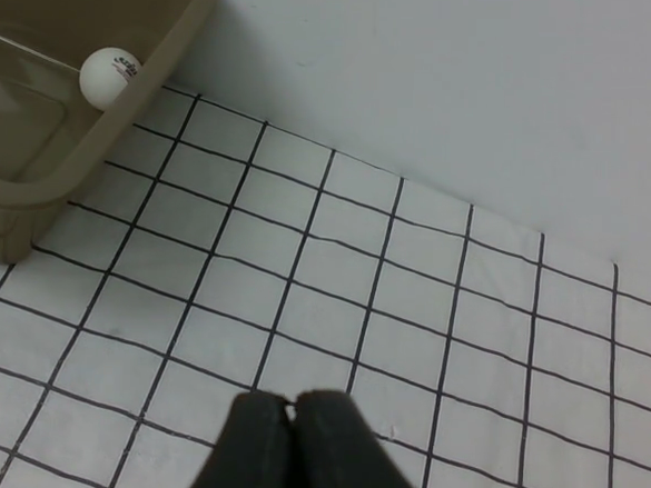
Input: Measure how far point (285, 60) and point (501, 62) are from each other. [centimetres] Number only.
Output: 13.3
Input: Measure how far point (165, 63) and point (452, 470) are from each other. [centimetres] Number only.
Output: 26.1
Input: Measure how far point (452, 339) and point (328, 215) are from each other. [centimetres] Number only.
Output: 10.8
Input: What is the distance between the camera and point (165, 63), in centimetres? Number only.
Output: 53.7
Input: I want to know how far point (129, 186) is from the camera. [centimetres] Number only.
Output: 59.5
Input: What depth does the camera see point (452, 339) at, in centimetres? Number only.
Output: 58.4
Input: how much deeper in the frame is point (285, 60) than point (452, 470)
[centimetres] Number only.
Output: 9.9
